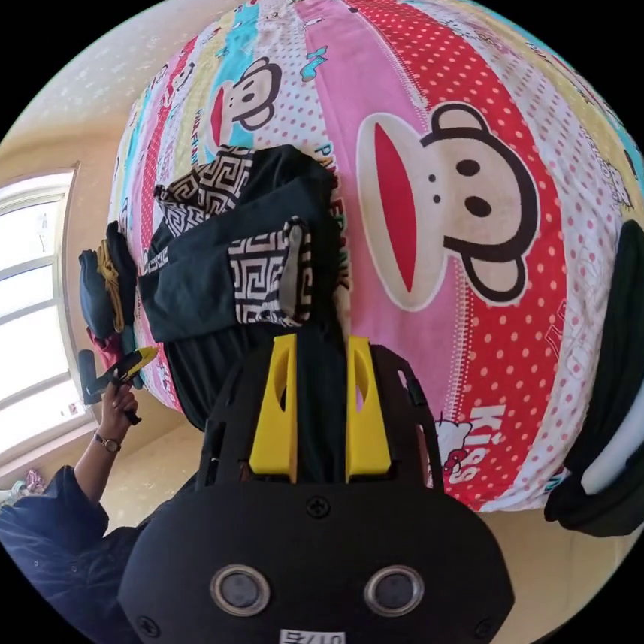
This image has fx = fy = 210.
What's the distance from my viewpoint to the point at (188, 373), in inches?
Roughly 13.8 inches.
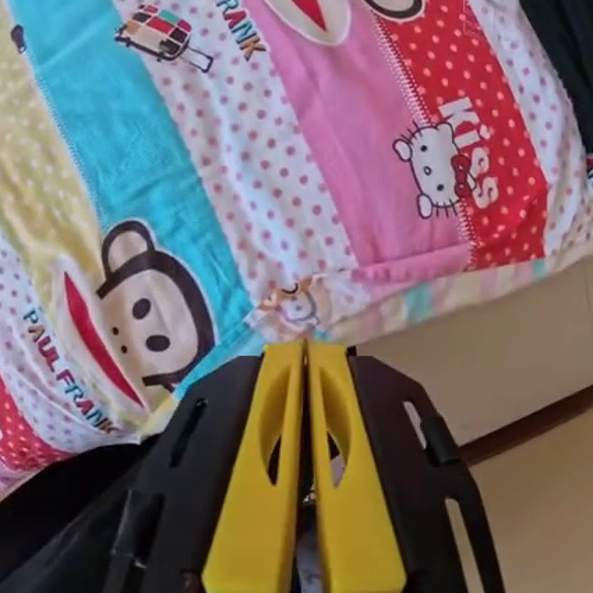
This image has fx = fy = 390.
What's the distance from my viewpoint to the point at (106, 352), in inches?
Roughly 14.3 inches.
